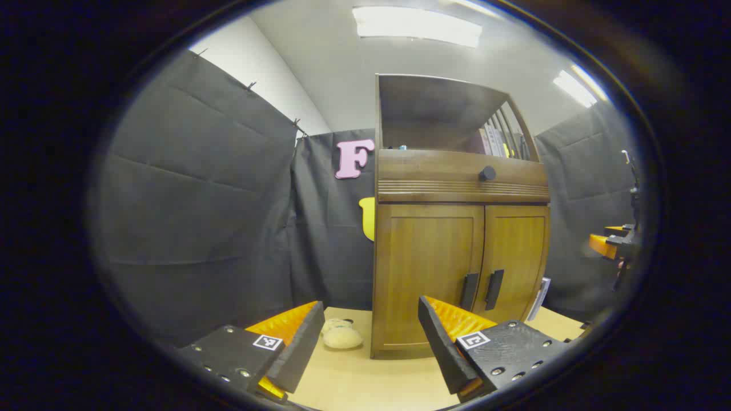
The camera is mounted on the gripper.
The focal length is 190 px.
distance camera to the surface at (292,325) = 0.08 metres
